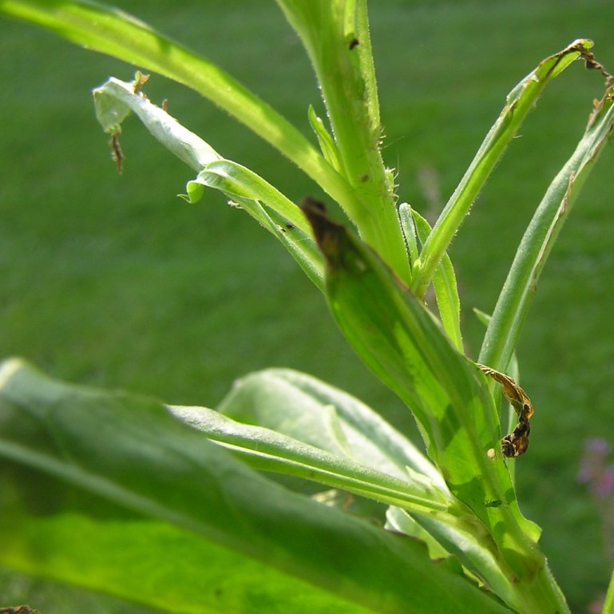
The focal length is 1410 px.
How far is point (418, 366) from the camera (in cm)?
20.3
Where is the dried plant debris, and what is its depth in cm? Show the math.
Position in the image: (521, 409)
Opposite edges: (500, 371), (522, 454)
Size in the image = √((522 - 500)² + (454 - 371)²) = 86 px
Real size ≈ 1.4 cm
Distance = focal length · real size / size in the image = 1410 · 1.4 / 86 = 23.0 cm
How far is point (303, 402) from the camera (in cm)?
29.5
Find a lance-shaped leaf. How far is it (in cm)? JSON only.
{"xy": [441, 412], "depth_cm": 21.0}
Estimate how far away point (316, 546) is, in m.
0.186
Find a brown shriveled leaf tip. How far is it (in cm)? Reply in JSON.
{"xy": [325, 231], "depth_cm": 18.1}
